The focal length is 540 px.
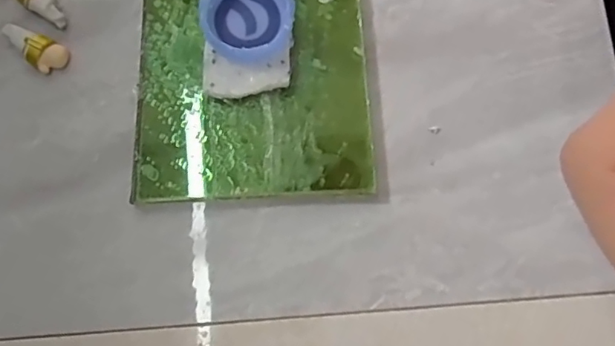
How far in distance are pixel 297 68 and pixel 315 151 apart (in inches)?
0.99

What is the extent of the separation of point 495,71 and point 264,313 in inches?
3.89

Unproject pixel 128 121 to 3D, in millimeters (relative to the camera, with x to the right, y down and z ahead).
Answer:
(-53, -15, 159)

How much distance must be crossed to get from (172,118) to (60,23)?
0.154 ft

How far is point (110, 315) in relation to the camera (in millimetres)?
150

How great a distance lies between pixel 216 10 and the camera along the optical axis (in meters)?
0.16

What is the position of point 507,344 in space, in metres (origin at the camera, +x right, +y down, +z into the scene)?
(0.055, 0.047, 0.153)

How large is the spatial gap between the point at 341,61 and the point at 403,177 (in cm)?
3.9

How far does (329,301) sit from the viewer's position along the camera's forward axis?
153 millimetres

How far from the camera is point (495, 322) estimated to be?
153 millimetres

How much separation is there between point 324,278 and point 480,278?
0.144 ft

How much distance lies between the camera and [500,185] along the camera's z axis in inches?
6.31

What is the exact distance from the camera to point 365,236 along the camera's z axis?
157mm

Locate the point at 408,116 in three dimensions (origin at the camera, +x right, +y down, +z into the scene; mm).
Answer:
(30, -17, 163)

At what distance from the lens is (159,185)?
0.497 feet

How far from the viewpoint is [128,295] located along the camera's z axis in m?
0.15

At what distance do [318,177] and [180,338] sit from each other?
5.9cm

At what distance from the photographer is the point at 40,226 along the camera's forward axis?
0.502ft
